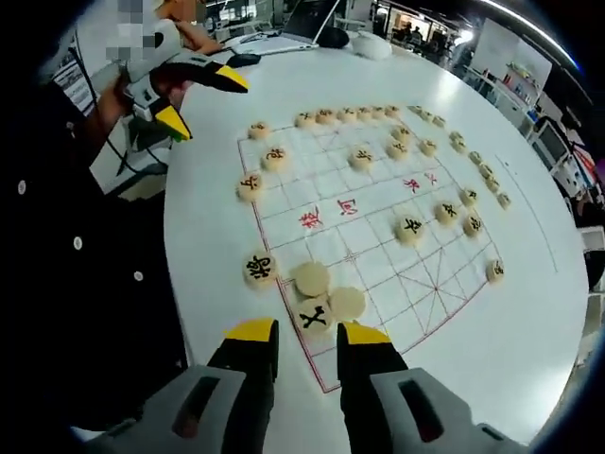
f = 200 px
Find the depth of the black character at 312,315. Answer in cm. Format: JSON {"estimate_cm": 12.9}
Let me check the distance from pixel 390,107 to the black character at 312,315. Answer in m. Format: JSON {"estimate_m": 0.318}
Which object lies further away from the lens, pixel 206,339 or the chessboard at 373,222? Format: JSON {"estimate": "chessboard at 373,222"}
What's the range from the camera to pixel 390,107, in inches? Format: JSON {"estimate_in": 10.3}
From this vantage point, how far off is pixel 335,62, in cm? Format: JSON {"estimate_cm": 39.7}
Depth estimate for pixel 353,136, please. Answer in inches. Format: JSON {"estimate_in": 9.1}
